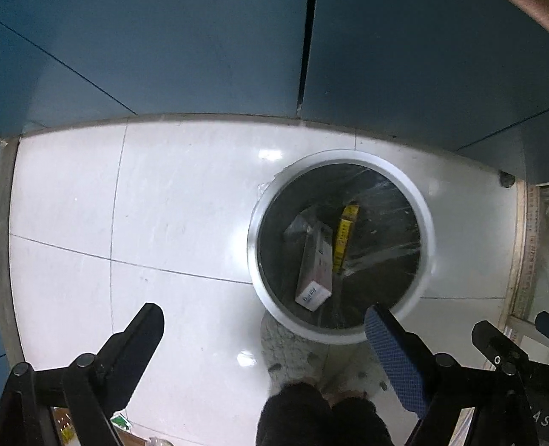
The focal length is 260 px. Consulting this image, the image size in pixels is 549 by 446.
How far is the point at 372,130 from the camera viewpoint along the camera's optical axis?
469 mm

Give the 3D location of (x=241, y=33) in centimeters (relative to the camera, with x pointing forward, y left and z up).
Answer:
(22.5, 3.3, 20.2)

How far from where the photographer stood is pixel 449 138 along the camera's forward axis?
1.319ft

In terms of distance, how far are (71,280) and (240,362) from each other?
538 mm

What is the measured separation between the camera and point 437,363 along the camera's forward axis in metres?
0.067

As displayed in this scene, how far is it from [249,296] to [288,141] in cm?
35.8

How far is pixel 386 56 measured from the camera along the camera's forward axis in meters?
0.225

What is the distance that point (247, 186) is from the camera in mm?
570

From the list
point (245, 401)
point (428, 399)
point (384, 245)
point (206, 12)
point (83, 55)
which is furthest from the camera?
point (245, 401)

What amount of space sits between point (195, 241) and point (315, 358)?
37.4 cm

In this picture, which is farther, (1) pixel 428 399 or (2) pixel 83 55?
(2) pixel 83 55

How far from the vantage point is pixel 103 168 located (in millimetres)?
583

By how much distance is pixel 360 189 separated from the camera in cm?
37.5

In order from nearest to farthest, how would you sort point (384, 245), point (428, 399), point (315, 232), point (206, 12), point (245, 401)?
point (428, 399) < point (206, 12) < point (384, 245) < point (315, 232) < point (245, 401)

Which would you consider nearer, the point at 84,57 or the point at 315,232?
the point at 84,57

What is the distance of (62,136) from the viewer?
0.590 m

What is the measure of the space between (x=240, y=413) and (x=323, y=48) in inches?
30.80

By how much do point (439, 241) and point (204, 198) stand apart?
0.572 meters

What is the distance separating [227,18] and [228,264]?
1.568ft

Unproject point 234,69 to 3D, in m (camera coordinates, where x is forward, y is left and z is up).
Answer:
(0.306, 0.051, 0.206)

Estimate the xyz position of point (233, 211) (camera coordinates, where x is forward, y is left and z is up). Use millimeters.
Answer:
(570, 89, 25)

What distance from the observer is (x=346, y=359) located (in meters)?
0.535

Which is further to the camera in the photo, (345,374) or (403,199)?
(345,374)
